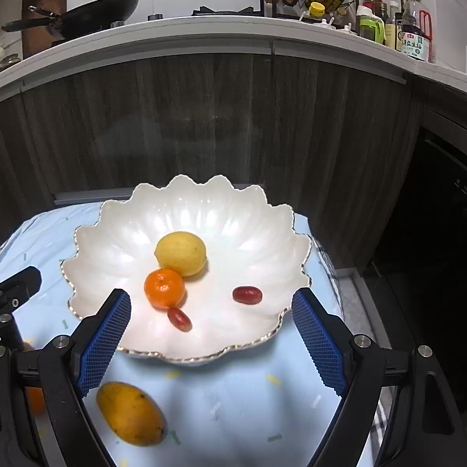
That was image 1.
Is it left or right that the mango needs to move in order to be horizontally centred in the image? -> Right
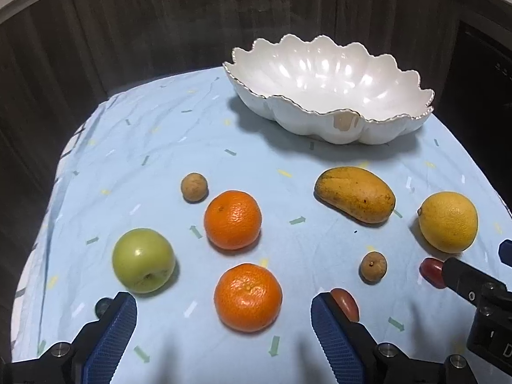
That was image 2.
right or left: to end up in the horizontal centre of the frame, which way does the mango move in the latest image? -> Left
